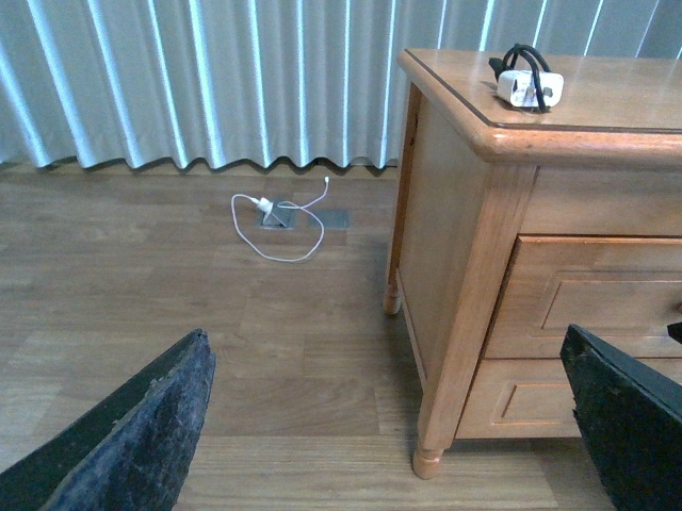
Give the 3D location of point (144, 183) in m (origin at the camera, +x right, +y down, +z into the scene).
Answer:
(-0.664, -0.265, 1.430)

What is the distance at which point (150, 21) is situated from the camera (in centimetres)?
122.7

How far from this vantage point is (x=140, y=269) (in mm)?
1023

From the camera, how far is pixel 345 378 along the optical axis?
2.530ft

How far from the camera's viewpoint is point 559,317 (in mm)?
416

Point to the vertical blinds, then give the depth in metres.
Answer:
(193, 76), 1.337 metres

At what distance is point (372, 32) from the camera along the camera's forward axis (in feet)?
4.307

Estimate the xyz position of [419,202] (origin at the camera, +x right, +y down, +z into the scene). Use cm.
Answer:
(11.5, -8.7, 62.4)

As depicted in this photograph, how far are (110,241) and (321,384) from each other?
739 millimetres

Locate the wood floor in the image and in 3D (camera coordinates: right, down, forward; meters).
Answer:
[161,298], at (-0.399, 0.081, 0.941)

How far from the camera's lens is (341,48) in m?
1.332

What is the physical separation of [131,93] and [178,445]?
5.107ft

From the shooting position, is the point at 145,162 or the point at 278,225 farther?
the point at 145,162

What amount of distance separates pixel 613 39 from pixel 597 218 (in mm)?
1259

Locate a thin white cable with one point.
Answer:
(265, 205)

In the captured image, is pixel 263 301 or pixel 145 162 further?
pixel 145 162

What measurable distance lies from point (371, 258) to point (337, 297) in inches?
7.39

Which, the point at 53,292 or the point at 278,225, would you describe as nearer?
the point at 53,292

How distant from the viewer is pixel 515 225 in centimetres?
35.1

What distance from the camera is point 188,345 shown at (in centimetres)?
8.8
